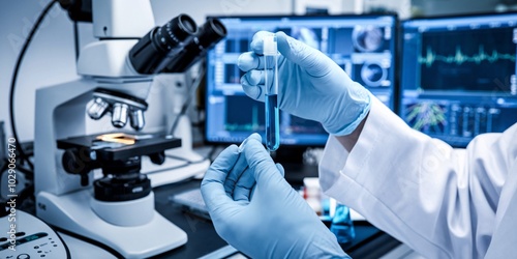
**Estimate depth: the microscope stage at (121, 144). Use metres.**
0.855 metres, roughly.

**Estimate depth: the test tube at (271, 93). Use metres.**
0.755 metres, roughly.

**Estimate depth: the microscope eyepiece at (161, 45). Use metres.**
0.814 metres, roughly.

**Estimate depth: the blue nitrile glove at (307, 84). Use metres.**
0.845 metres, roughly.

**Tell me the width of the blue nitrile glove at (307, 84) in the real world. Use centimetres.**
It measures about 8.4 centimetres.

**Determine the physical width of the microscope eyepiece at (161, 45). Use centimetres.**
Just about 4.2 centimetres.

